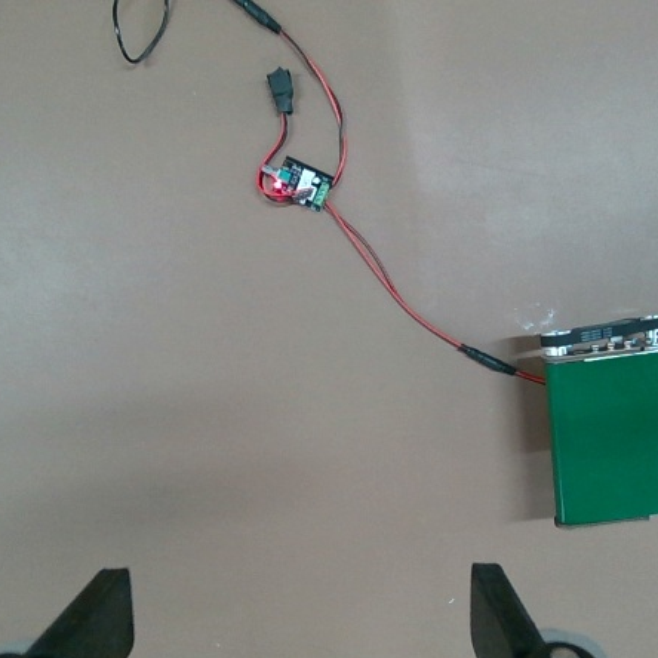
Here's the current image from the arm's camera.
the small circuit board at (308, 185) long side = 5.0 centimetres.
